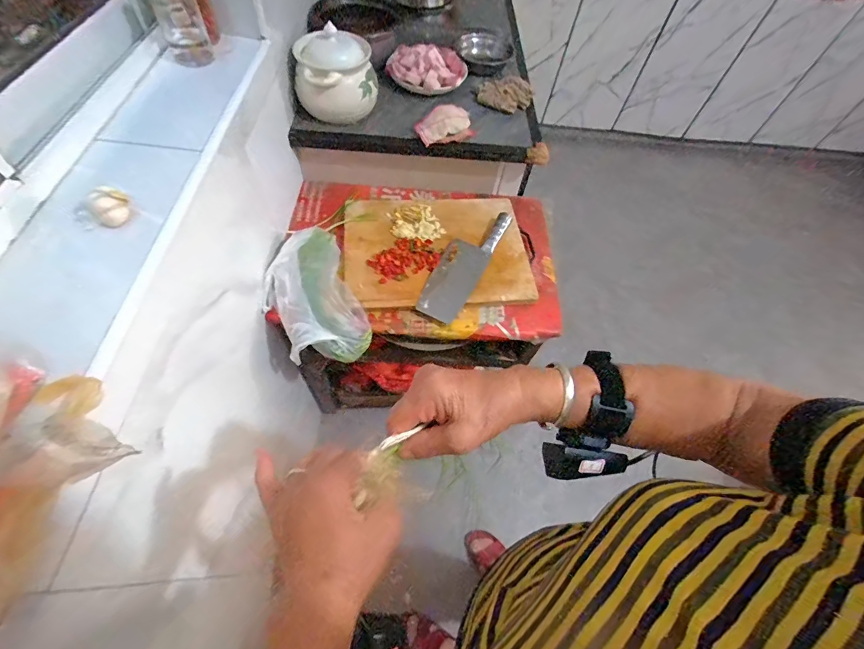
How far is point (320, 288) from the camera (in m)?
0.734
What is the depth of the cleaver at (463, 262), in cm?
83.0
